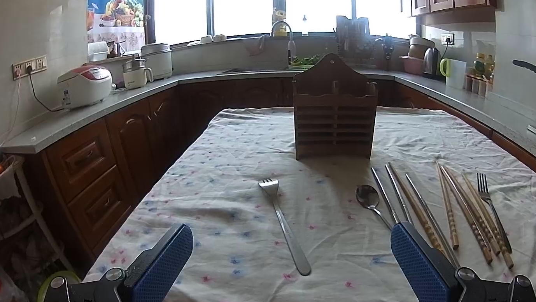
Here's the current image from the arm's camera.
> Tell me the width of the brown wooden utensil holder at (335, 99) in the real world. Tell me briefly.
Probably around 14.3 cm.
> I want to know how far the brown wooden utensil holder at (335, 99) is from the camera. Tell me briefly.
Maybe 38.7 cm.
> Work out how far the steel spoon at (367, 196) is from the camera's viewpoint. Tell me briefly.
30.5 cm.
